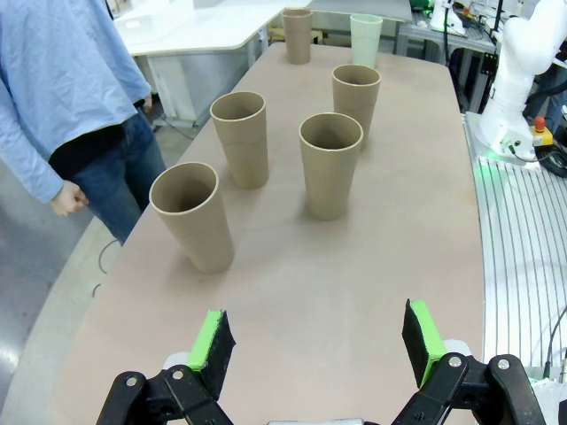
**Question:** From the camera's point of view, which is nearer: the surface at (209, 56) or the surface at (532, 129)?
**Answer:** The surface at (532, 129)

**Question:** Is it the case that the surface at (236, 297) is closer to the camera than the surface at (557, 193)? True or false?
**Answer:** True

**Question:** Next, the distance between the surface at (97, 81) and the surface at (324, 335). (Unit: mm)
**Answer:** 678 millimeters

